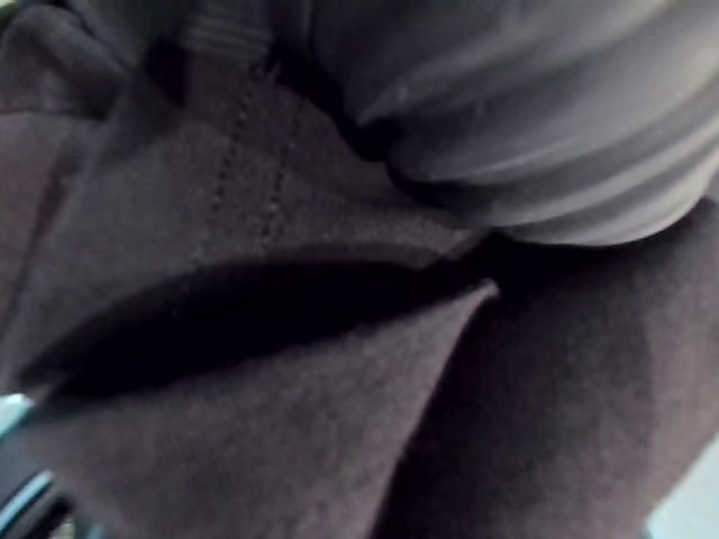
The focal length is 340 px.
<question>I need to know which is nearer the camera, the spot at (32, 308) or the spot at (212, 436).</question>
<answer>The spot at (212, 436).</answer>
<question>If I drew a straight line from the spot at (358, 366) to the spot at (118, 309), how long would it be?</question>
<answer>Approx. 5.2 centimetres.</answer>
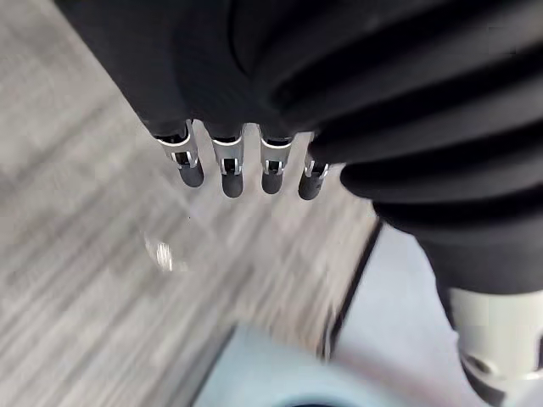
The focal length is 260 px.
<question>If I drew a straight line from the spot at (439, 224) to the spot at (131, 45), how long would it be?</question>
<answer>Approx. 8.5 centimetres.</answer>
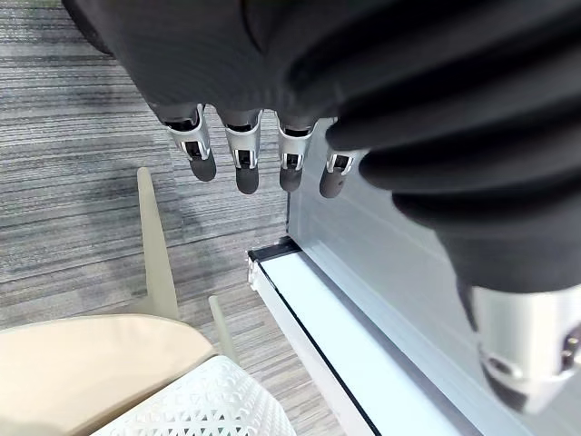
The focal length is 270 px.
<question>If I drew a straight line from the spot at (138, 101) to the spot at (374, 299), how long would it be?</question>
<answer>Approx. 56.2 centimetres.</answer>
